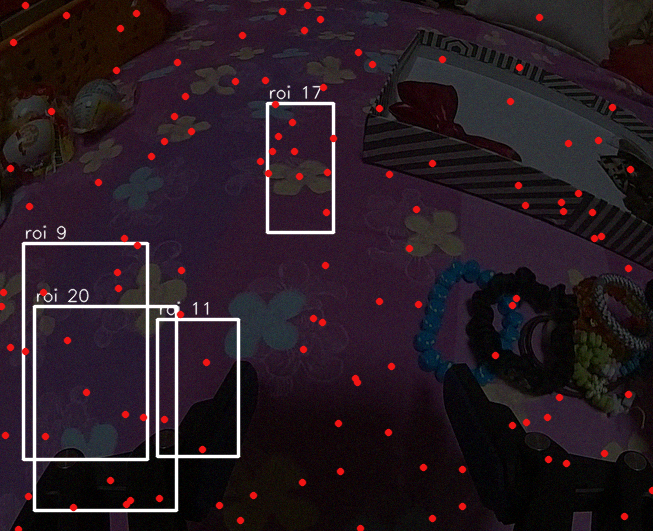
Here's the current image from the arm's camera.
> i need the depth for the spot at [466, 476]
about 4.9 inches
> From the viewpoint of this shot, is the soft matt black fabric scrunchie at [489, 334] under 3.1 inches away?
nope
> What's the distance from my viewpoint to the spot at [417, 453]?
about 5.2 inches
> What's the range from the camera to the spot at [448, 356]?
about 6.2 inches
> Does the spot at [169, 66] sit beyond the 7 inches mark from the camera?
yep
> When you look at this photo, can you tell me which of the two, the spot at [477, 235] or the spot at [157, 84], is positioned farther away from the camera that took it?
the spot at [157, 84]
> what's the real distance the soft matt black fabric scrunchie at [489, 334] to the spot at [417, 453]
about 2.4 inches
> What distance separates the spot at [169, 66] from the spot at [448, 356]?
about 15.5 inches
